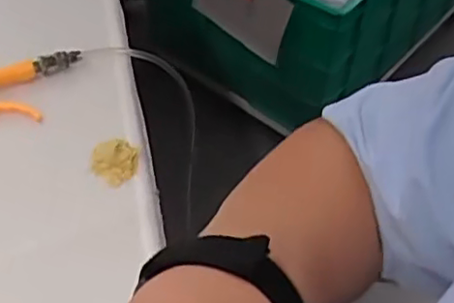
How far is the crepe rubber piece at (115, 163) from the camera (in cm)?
70.2
